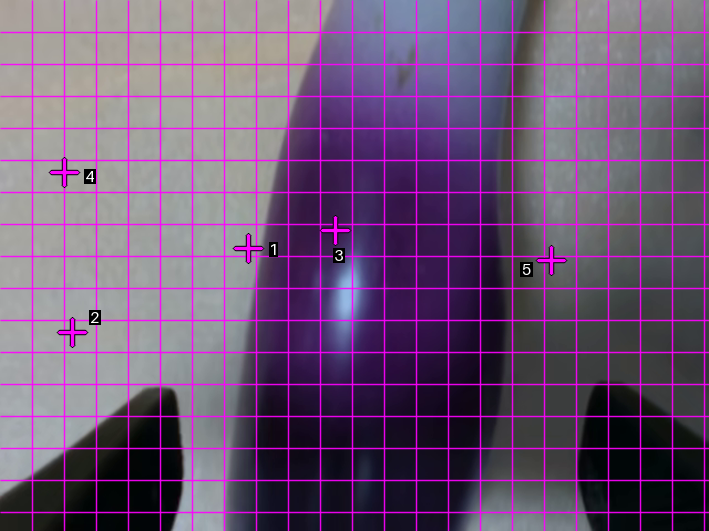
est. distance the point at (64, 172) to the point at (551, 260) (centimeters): 10.8
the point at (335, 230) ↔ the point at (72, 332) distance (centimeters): 8.0
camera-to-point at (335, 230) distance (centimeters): 10.9
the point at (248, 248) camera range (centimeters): 15.0
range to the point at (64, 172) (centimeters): 14.3
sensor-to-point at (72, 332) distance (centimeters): 15.5
